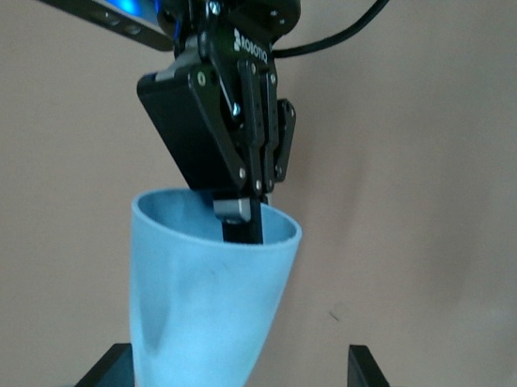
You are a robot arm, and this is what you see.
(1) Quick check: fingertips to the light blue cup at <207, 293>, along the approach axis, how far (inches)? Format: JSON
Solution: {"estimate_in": 0.4}
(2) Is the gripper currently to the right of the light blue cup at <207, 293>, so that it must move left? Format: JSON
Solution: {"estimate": true}
